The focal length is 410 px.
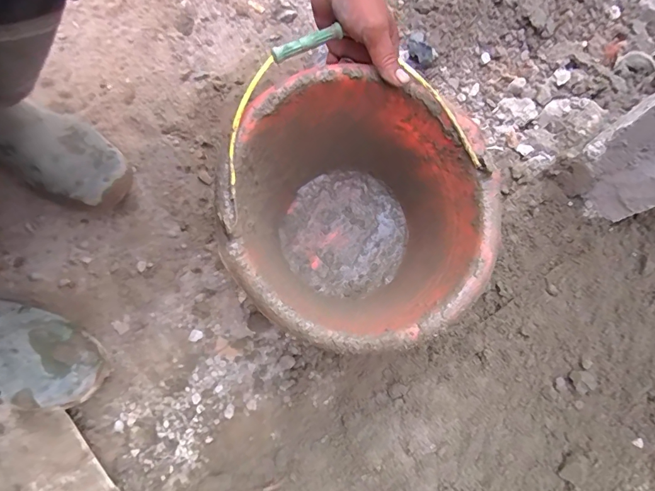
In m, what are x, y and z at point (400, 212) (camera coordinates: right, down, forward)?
(0.104, -0.047, 0.578)

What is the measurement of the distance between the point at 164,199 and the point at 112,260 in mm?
102

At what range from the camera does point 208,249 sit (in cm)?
55.6

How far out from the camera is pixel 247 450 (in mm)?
513

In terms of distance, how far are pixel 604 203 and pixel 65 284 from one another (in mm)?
705

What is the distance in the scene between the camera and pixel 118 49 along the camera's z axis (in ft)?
1.910

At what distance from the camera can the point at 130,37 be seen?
58.7cm

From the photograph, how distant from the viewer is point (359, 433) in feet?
1.648

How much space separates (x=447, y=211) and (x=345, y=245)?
0.165m

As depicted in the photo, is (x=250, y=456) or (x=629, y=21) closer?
(x=250, y=456)

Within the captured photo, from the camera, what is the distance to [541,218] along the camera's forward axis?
0.571 metres

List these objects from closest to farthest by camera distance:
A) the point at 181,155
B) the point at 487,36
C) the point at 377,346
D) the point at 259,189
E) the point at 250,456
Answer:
the point at 377,346, the point at 259,189, the point at 250,456, the point at 181,155, the point at 487,36

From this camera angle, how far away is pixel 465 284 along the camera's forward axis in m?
0.389

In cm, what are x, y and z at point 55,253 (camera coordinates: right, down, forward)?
(-34.7, 1.0, 52.2)

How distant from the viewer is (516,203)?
580 millimetres

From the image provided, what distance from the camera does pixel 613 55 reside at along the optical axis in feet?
2.092

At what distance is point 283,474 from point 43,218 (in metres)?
0.441

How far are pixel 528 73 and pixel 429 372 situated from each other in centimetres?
48.3

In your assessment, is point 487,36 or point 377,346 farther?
point 487,36

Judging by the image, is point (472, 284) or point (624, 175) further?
point (624, 175)

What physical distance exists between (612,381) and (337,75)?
0.504m

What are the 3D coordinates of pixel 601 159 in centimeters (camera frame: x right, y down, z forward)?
(33.1, -10.4, 49.4)

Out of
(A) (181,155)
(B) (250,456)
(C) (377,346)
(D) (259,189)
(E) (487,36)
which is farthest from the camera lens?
(E) (487,36)
